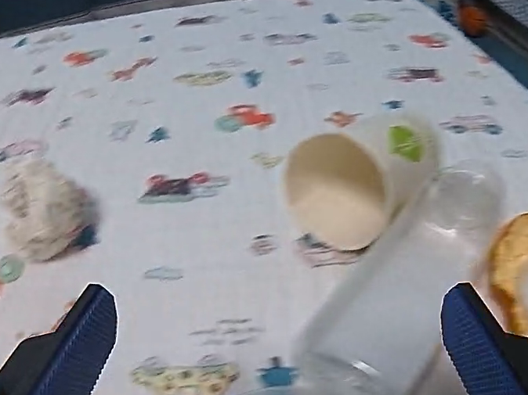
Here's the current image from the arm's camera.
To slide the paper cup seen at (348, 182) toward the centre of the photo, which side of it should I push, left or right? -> right
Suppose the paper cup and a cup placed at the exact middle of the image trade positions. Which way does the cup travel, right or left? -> right
